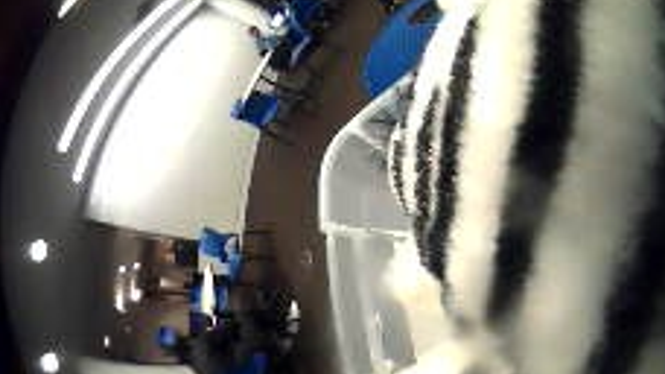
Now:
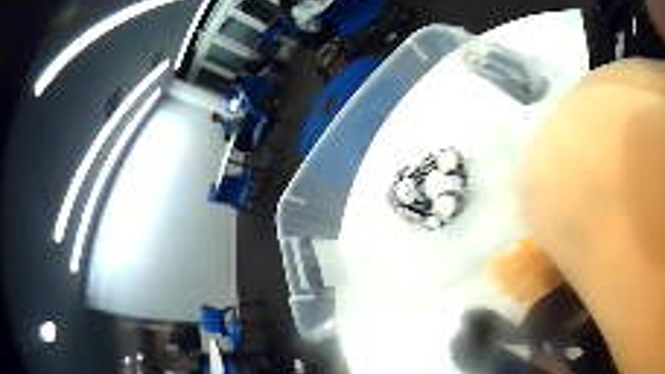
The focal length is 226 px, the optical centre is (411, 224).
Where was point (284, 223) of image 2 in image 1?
[337, 190]
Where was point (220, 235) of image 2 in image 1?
[237, 154]
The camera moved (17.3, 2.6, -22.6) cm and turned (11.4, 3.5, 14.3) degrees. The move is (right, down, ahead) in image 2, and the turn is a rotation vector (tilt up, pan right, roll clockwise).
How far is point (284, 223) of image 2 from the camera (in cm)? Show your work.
Same point in image 1: (337, 190)
Lens distortion: too large to triangulate
Depth ≈ 40.0 cm
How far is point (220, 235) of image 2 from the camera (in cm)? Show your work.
Same point in image 1: (237, 154)
Lens distortion: too large to triangulate
Depth ≈ 320.1 cm
